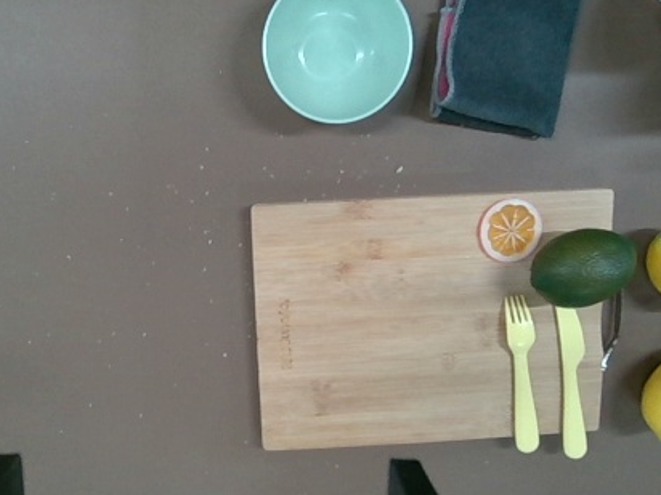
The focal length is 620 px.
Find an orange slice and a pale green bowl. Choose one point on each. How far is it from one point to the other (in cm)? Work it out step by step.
Orange slice: pixel (510, 225), depth ≈ 55.5 cm
Pale green bowl: pixel (339, 29), depth ≈ 52.1 cm
Gap across the image ≈ 22.8 cm
Depth gap = 55.5 - 52.1 = 3.4 cm
Total distance = √(gap across the image² + depth gap²) = √(22.8² + 3.4²) = 23.1 cm
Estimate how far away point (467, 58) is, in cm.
51.9
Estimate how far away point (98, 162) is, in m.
0.56
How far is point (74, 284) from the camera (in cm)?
57.8
